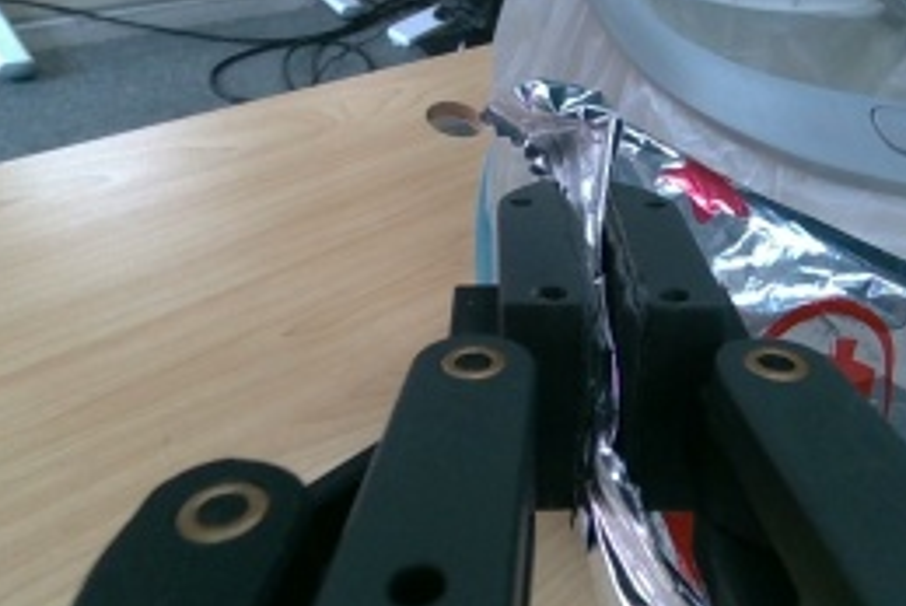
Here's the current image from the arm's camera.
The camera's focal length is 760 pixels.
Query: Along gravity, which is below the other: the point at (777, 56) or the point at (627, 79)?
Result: The point at (777, 56).
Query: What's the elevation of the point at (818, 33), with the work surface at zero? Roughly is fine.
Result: About 0.22 m.
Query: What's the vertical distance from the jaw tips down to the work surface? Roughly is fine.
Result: About 0.29 m.
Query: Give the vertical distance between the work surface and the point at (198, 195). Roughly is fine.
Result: About 0.00 m.
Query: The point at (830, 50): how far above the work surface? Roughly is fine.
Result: About 0.21 m.
